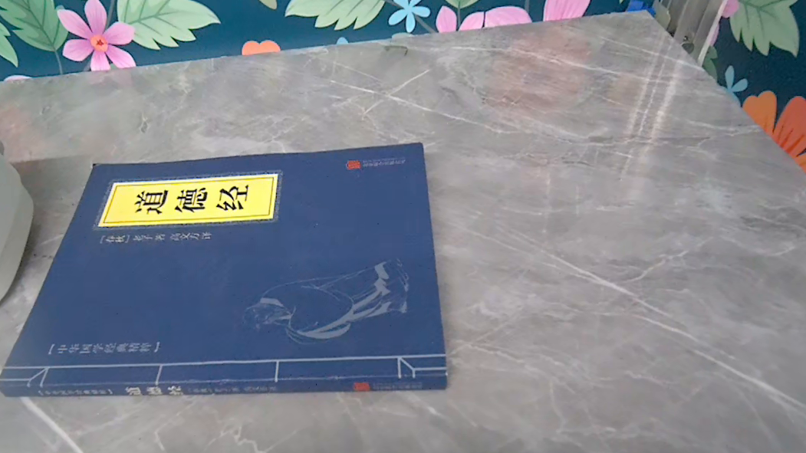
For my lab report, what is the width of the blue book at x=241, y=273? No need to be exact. 18 cm.
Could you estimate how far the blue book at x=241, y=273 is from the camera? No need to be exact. 23 cm.
